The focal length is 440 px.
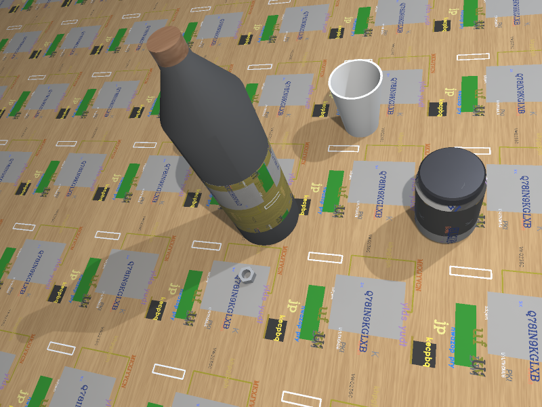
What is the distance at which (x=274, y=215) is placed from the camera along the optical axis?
53.7 centimetres

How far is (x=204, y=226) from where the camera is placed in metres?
0.633

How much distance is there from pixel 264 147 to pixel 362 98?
16.9 cm

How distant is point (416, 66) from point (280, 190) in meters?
0.323

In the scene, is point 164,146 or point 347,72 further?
point 164,146

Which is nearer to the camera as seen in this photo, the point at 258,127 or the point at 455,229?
the point at 258,127

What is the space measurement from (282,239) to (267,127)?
20.0 centimetres

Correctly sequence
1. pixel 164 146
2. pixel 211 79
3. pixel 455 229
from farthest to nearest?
pixel 164 146
pixel 455 229
pixel 211 79

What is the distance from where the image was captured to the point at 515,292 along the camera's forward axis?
0.481m

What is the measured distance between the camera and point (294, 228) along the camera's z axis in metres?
0.593

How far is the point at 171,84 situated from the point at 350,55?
43.3 centimetres

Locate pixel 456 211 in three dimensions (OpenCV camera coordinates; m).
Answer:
(0.192, 0.008, 0.454)

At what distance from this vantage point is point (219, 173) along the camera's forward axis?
0.443m

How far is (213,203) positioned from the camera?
0.649 m

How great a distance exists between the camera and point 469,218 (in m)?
0.476

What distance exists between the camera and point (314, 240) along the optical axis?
577 millimetres

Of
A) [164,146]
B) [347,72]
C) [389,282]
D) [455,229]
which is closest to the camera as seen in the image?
[455,229]

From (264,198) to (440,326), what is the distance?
0.240 m

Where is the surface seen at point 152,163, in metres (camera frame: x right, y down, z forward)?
(-0.194, -0.065, 0.722)

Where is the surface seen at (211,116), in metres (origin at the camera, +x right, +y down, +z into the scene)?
(-0.052, -0.077, 0.387)

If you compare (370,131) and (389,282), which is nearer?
(389,282)

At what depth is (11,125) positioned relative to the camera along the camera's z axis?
876mm

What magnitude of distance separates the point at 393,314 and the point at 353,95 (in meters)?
0.310
